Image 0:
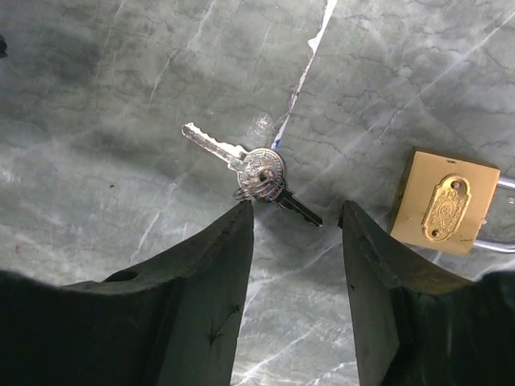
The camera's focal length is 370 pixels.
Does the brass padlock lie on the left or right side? Right.
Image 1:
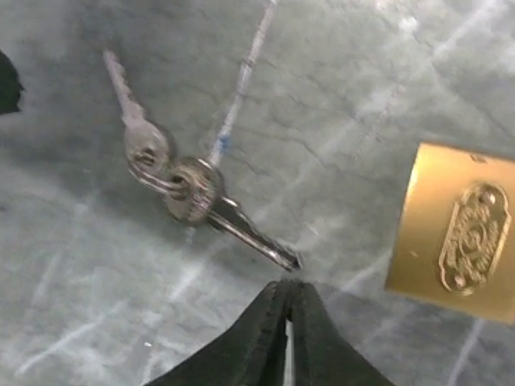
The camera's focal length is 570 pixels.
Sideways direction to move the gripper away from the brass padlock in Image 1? Left.
